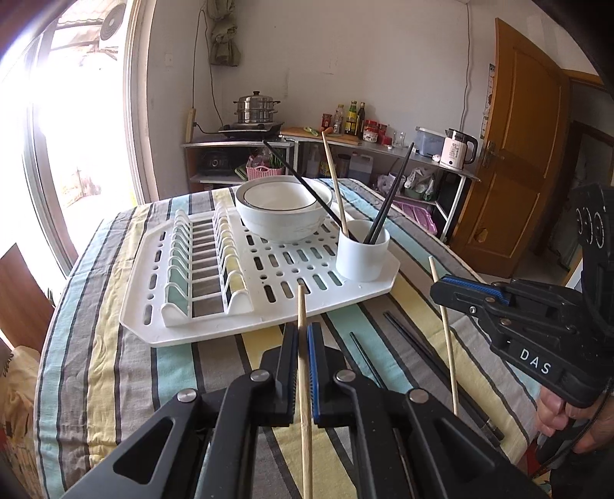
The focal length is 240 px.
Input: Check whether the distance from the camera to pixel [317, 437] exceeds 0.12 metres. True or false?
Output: true
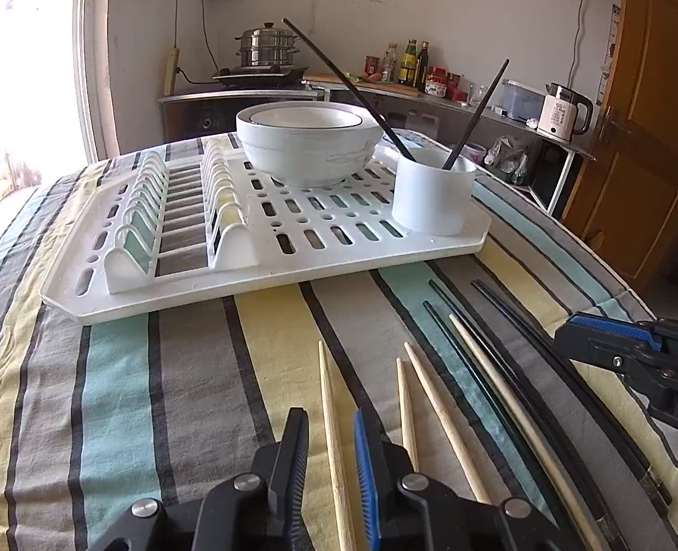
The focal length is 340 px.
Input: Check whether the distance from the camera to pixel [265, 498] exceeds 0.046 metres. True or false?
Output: true
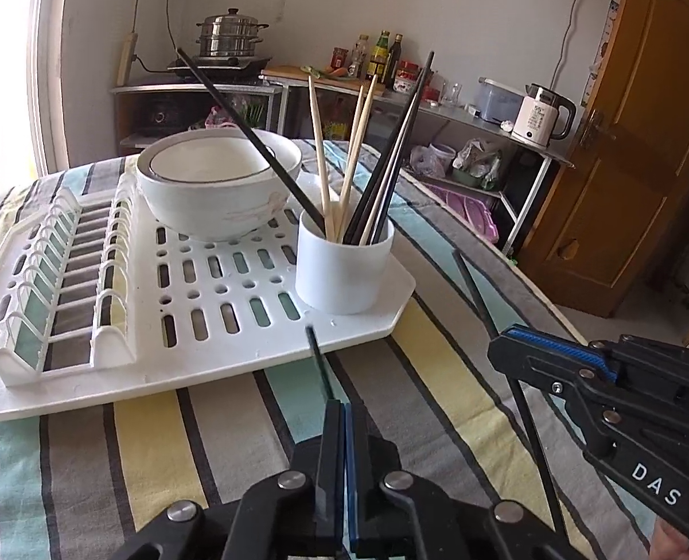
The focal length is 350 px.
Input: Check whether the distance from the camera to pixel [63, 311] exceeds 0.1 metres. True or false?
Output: true
